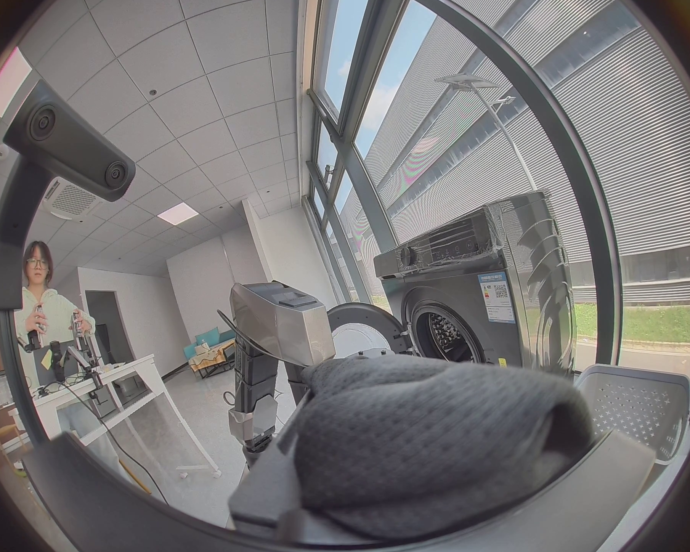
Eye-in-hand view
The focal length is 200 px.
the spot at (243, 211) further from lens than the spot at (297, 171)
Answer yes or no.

yes

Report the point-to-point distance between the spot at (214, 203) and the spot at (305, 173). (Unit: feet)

6.1

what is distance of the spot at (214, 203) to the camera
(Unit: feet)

10.5

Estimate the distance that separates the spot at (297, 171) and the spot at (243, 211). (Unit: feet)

5.2

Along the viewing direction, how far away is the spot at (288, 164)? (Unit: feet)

10.1

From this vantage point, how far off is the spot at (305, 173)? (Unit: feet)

11.7

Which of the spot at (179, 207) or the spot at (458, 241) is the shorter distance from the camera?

spot at (458, 241)

